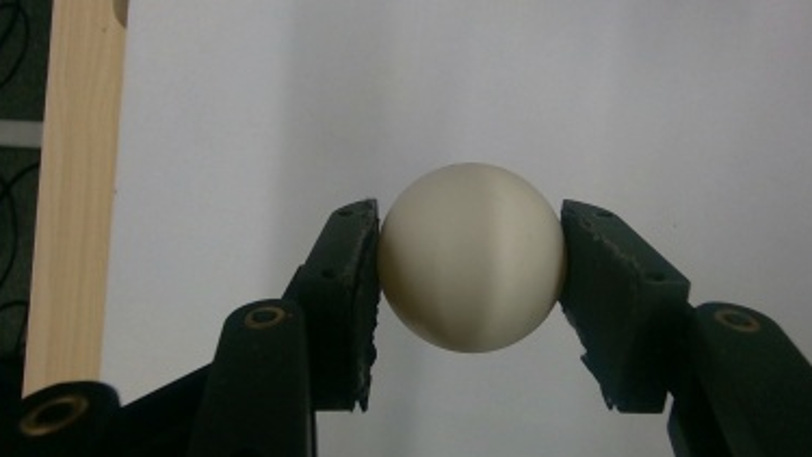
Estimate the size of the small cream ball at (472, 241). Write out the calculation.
Physical size ≈ 3.4 cm
Opposite edges: (472, 163), (472, 351)
Size in pixels = 351 − 163 = 188 px
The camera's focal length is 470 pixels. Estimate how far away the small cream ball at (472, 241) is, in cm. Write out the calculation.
Distance = focal length × physical size ÷ size in pixels = 470 × 3.4 ÷ 188 = 8.5 cm
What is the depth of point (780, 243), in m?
0.25
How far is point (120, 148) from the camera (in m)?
0.34
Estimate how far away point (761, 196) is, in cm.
25.0
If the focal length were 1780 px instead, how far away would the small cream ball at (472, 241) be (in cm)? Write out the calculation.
Distance = focal length × physical size ÷ size in pixels = 1780 × 3.4 ÷ 188 = 32.2 cm
